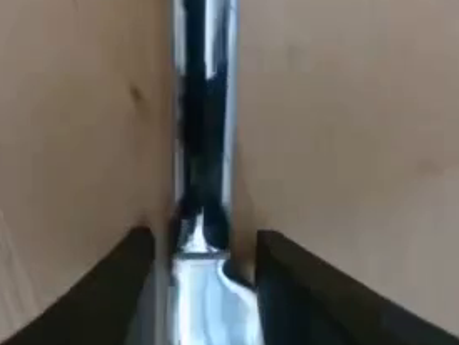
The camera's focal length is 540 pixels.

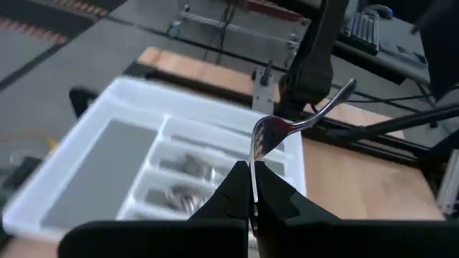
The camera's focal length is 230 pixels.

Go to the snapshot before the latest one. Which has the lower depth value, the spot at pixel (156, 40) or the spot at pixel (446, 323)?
the spot at pixel (156, 40)
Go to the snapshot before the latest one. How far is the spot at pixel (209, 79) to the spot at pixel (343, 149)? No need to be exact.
3 centimeters
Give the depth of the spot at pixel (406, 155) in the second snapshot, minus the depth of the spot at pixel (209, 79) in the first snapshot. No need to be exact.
47 centimeters
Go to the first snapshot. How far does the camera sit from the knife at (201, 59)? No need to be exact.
9 centimeters
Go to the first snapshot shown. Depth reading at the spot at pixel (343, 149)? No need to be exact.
11 centimeters
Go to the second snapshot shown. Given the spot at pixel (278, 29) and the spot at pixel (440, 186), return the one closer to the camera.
the spot at pixel (440, 186)
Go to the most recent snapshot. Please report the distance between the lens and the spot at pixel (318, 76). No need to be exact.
42 centimeters
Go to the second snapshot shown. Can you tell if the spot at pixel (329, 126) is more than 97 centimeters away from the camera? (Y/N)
N
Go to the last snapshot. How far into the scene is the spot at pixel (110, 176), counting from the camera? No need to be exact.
37 centimeters
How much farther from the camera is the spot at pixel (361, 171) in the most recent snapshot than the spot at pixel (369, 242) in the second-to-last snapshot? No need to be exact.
39 centimeters
